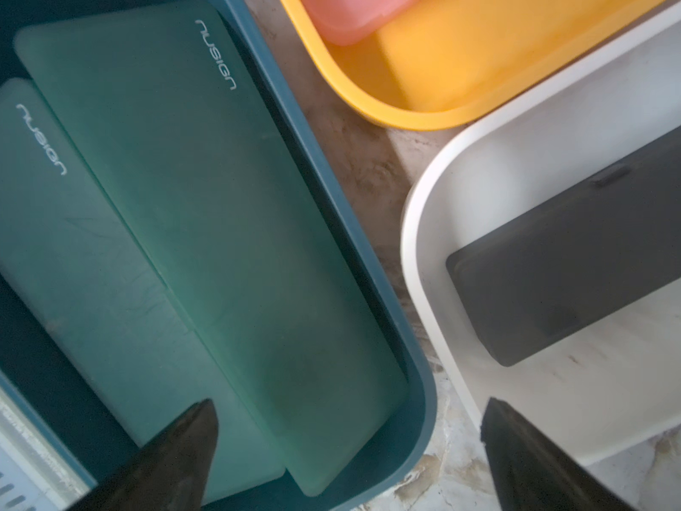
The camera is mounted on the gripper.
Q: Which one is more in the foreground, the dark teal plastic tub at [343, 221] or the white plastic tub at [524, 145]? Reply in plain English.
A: The dark teal plastic tub, by the look of it.
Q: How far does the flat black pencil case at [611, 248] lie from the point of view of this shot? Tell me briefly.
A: 154 millimeters, roughly.
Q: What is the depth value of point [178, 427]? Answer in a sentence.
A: It's 81 millimeters away.
